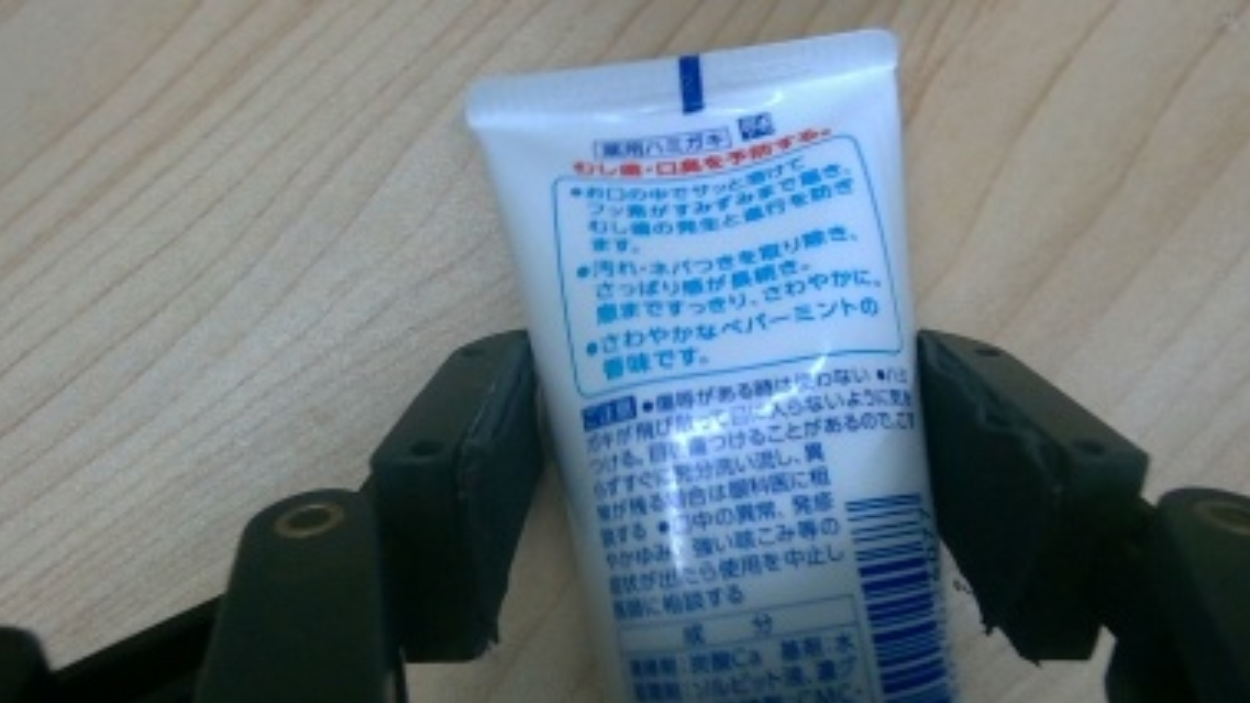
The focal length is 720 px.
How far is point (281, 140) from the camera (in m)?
0.111
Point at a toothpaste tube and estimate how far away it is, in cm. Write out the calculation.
Location: (747, 434)
Opposite edges: (555, 446), (923, 409)
Size in pixels = √((923 − 555)² + (446 − 409)²) = 370 px
Actual size ≈ 4.5 cm
Depth = focal length × actual size ÷ size in pixels = 720 × 4.5 ÷ 370 = 8.8 cm
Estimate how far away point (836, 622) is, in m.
0.079
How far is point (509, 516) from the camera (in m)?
0.081
